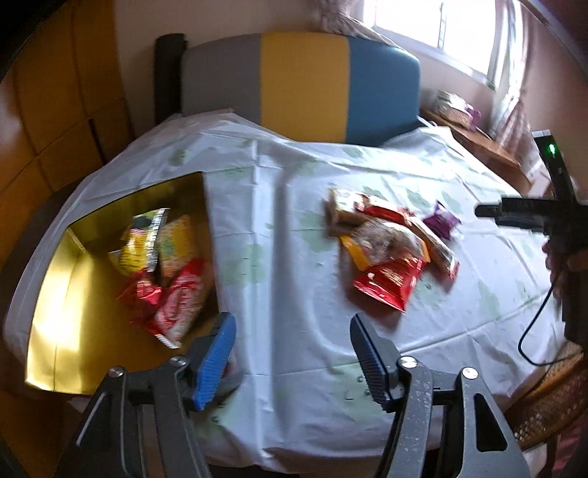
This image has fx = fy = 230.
Input: What's the depth of the point at x=215, y=167 in this frame in cm?
Output: Roughly 38.7 centimetres.
Input: What's the depth of the point at x=114, y=273 in this frame in cm?
Output: Roughly 23.9 centimetres.
Input: What's the depth of the point at x=375, y=308 in this frame in cm?
Output: Roughly 21.7 centimetres.
